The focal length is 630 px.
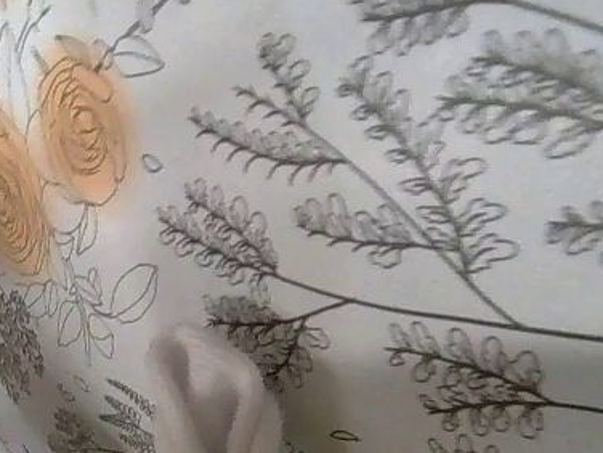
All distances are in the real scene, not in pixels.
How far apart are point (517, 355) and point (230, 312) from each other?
0.044 metres

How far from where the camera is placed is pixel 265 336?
0.092 m

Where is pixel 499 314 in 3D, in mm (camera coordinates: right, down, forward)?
(21, 9, 68)

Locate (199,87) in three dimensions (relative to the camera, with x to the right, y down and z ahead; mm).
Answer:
(-14, -19, 87)

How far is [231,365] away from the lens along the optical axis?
95 millimetres

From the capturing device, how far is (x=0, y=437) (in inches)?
7.37

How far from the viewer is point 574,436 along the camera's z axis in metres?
0.066

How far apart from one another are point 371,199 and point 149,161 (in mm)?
41

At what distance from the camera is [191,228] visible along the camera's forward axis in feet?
0.319

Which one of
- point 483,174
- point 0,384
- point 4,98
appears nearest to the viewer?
point 483,174

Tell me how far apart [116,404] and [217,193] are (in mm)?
64

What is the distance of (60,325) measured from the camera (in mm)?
136

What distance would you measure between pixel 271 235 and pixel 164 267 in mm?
27

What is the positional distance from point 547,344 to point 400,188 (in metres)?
0.022

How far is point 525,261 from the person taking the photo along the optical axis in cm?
6.5

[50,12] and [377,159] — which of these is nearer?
[377,159]

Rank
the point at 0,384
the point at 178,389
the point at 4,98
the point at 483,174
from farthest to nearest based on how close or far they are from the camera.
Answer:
the point at 0,384, the point at 4,98, the point at 178,389, the point at 483,174

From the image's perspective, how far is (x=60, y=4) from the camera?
10.3 cm

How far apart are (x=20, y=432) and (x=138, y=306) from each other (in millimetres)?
94

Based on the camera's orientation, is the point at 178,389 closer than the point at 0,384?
Yes

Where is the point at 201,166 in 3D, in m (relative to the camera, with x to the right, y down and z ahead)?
(-0.015, -0.009, 0.092)

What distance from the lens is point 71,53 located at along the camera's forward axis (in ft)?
0.344

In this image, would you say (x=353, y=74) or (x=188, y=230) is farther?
(x=188, y=230)
